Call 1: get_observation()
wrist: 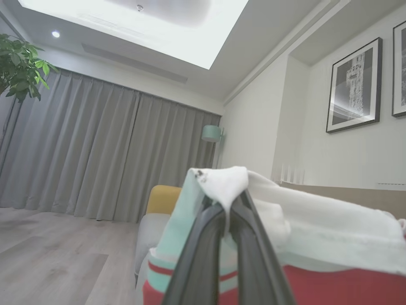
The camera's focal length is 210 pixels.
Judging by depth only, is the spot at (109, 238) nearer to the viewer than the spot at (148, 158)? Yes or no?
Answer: Yes.
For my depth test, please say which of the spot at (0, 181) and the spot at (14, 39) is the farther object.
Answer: The spot at (0, 181).
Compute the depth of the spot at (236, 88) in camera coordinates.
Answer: Around 10.4 feet.
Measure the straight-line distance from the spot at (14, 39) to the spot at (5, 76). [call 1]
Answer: About 1.4 feet apart.
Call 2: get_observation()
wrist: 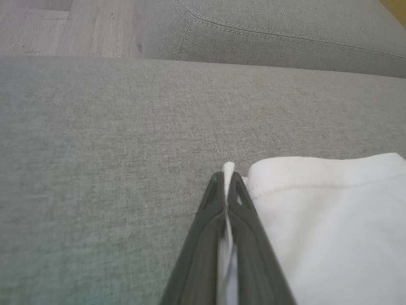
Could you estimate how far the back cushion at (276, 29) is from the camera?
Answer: Depth: 1.0 feet.
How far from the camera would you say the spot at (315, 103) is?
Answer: 0.5 feet, roughly.
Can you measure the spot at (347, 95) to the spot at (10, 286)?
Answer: I'd say 0.8 feet.
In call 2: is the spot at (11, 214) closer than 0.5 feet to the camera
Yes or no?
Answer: Yes.
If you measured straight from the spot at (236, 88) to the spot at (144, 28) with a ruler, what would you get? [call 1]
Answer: Roughly 4.7 feet.
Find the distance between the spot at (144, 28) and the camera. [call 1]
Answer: 8.5 feet or so.
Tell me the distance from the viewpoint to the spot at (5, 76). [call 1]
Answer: It's about 7.8 feet away.
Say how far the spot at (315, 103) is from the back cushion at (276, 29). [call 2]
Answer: 0.6 feet or so.
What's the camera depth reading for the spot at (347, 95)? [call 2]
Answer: 0.6 feet from the camera.
